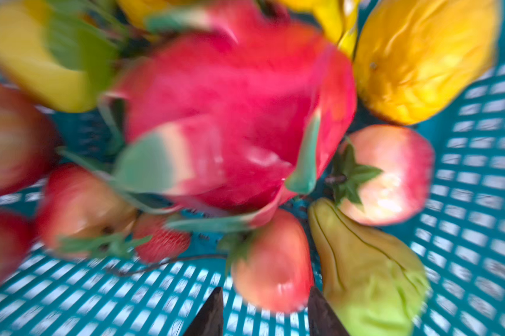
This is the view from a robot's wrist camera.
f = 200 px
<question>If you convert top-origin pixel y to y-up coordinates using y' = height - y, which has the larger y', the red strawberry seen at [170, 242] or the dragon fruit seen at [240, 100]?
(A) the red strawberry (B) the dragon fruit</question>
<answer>(B)</answer>
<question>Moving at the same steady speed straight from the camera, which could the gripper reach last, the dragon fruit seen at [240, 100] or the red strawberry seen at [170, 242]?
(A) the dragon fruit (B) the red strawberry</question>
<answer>(B)</answer>
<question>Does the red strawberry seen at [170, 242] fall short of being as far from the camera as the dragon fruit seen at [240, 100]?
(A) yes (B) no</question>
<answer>(B)</answer>
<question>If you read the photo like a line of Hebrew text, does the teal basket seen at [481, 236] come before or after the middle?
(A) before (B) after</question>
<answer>(A)</answer>
